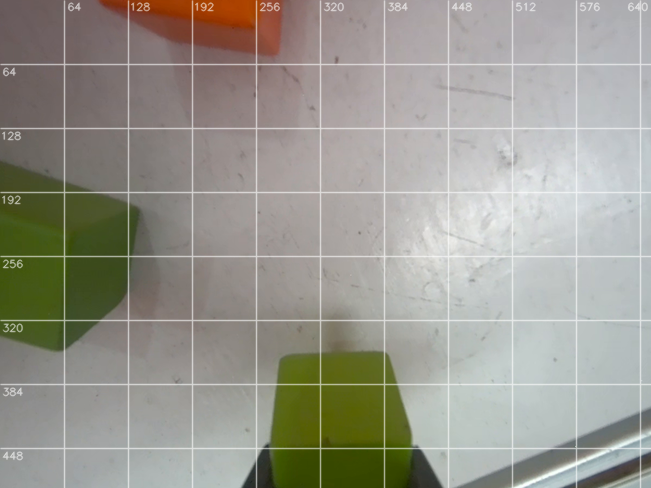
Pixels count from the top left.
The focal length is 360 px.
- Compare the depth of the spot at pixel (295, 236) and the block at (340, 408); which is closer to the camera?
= block at (340, 408)
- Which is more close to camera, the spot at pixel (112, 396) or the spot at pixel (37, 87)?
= spot at pixel (37, 87)
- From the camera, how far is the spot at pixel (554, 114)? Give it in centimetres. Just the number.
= 9.8
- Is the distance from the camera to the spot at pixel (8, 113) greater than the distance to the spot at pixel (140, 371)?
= no
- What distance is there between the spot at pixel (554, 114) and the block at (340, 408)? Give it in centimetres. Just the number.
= 9.0
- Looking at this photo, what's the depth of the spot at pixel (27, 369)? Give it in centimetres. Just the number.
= 12.2
